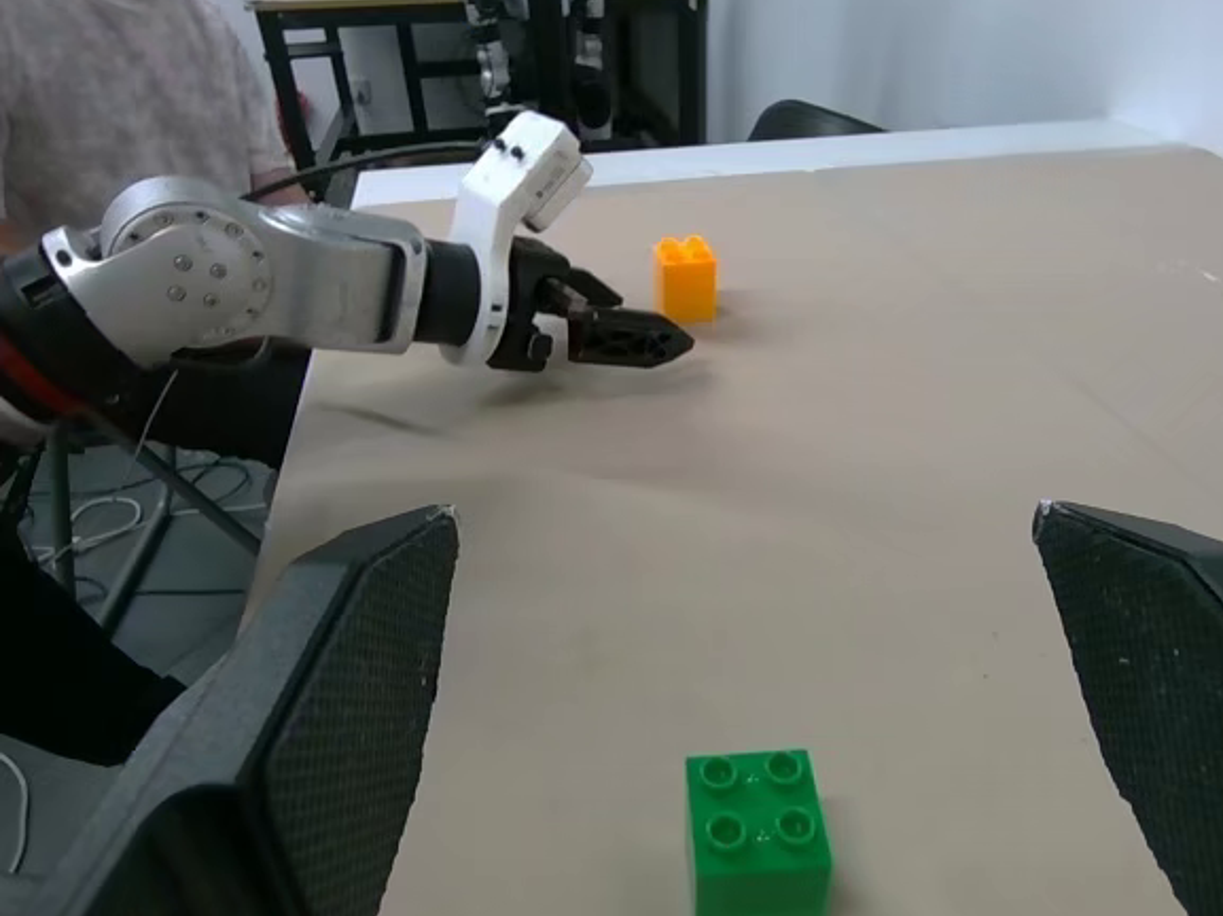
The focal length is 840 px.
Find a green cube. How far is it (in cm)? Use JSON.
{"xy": [757, 842], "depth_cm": 18.6}
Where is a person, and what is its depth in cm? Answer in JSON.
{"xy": [128, 64], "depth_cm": 92.3}
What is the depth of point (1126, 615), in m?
0.082
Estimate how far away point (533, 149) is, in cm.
37.6
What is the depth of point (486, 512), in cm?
34.5
